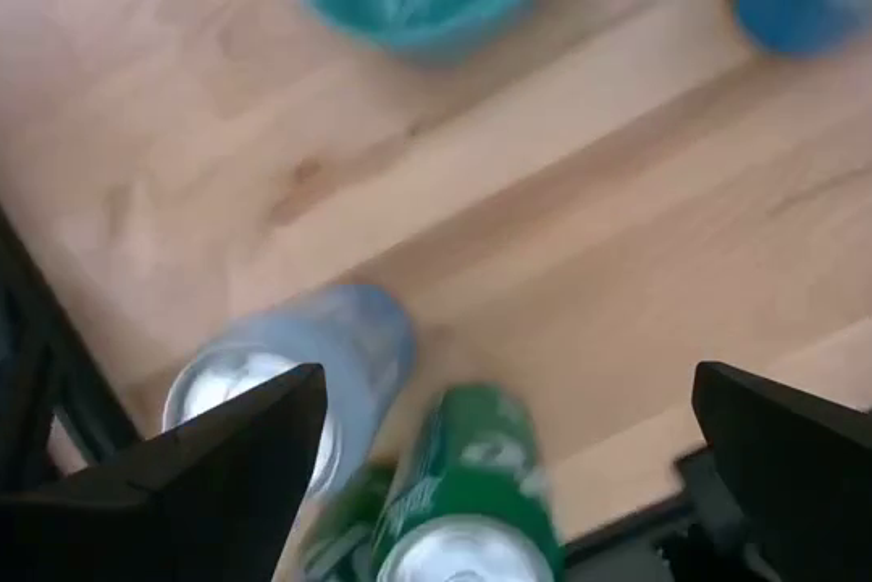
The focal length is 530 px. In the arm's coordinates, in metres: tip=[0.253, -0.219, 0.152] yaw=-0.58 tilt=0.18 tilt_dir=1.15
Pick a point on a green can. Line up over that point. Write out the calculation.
Green can: at (464, 495)
Going straight down, the gripper lands at: (489, 278)
Offset right in the picture ~ -0.010 m
Offset up in the picture ~ -0.052 m
Picture right, in the arm's axes = (cos(yaw), sin(yaw)) = (cos(-0.58), sin(-0.58)) = (0.836, -0.548)
Picture up, in the arm's axes = (-sin(yaw), cos(yaw)) = (0.548, 0.836)
Move = offset right * picture right + offset up * picture up = -0.010 * (0.836, -0.548) + (-0.052) * (0.548, 0.836) = (-0.037, -0.038) m
Target = tip + move = (0.253, -0.219) + (-0.037, -0.038) = (0.216, -0.257) m
Length of the move = sqrt((-0.037)**2 + (-0.038)**2) = 0.053 m
Already lined up (within 0.02 m)? 0.053 >= 0.02, so no
